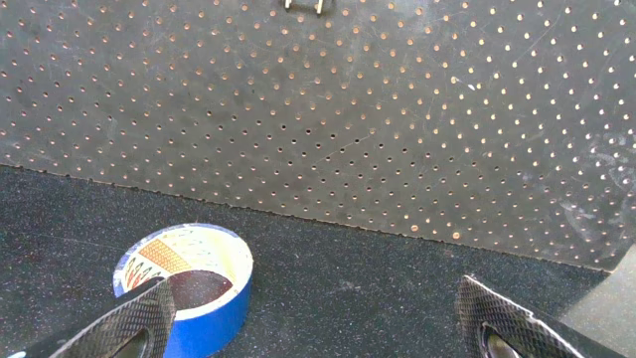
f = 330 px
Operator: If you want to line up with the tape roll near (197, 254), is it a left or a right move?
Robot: left
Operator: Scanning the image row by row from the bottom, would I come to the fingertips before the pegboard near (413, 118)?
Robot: yes
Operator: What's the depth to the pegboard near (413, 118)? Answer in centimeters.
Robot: 32.8
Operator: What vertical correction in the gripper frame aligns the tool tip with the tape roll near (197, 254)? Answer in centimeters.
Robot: down by 9.9
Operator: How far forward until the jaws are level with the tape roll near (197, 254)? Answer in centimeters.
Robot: 12.6
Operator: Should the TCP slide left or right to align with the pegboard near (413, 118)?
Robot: right
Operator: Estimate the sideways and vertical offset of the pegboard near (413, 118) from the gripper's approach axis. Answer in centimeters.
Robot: right by 9.3, then down by 2.5
